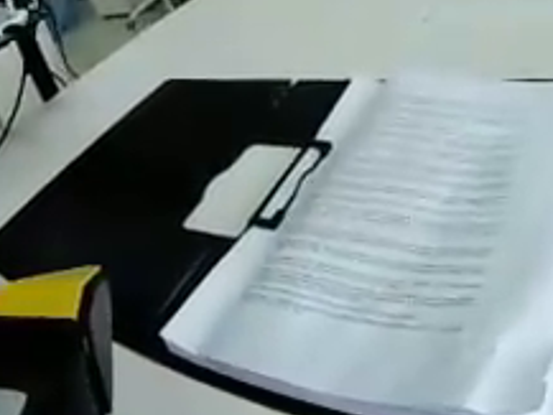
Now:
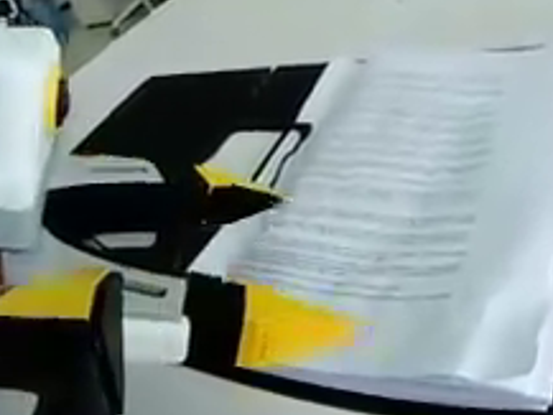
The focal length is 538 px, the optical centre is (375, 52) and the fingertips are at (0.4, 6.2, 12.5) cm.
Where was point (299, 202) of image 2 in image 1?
[315, 223]
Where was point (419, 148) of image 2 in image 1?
[438, 176]
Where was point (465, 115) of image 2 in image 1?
[485, 146]
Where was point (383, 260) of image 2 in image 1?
[398, 288]
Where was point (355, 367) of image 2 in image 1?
[365, 393]
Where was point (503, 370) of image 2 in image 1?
[511, 405]
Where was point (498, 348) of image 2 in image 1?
[508, 384]
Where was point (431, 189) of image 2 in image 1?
[449, 219]
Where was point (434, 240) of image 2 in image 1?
[449, 271]
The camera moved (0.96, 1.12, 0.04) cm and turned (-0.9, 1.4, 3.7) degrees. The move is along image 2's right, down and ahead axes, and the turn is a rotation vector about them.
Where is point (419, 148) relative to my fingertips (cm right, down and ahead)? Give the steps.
In image 1: (438, 176)
Lens distortion: too large to triangulate
Depth by eye ≈ 35.4 cm
Right of the camera ≈ 2.9 cm
Down from the camera ≈ 6.5 cm
From the fingertips = (right, down, depth) - fingertips = (2.9, 6.5, 35.4) - (0.4, 6.2, 12.5) = (2.5, 0.3, 22.9) cm
Between the fingers? no
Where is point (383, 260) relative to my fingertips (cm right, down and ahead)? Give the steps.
In image 1: (398, 288)
Lens distortion: too large to triangulate
Depth by eye ≈ 27.2 cm
Right of the camera ≈ 0.4 cm
Down from the camera ≈ 11.2 cm
From the fingertips = (right, down, depth) - fingertips = (0.4, 11.2, 27.2) - (0.4, 6.2, 12.5) = (0.0, 5.0, 14.7) cm
Between the fingers? no
